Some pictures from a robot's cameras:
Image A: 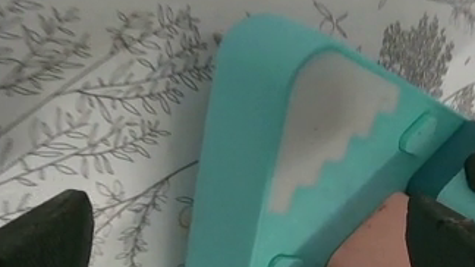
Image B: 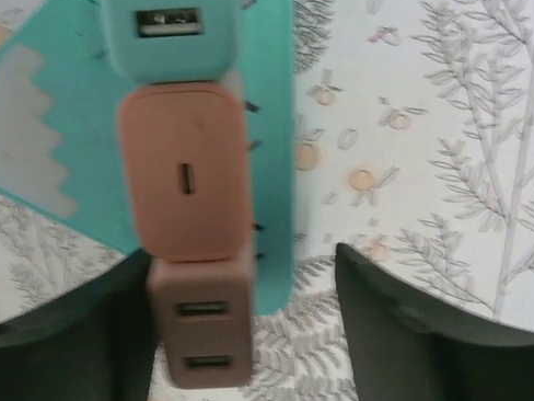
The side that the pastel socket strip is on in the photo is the left.
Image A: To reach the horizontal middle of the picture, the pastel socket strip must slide left.
